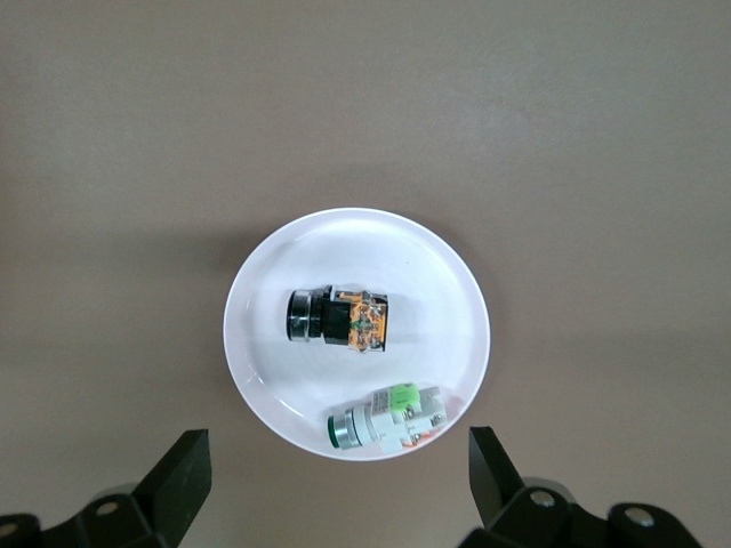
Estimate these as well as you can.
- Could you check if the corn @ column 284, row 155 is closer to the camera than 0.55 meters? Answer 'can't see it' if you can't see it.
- can't see it
- Estimate the distance from the camera to the spot at column 617, row 268. Report lengths in meters. Reply in plain English.
- Measured from the camera, the spot at column 617, row 268 is 0.302 meters away.
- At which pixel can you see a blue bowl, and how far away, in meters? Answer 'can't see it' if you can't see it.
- can't see it
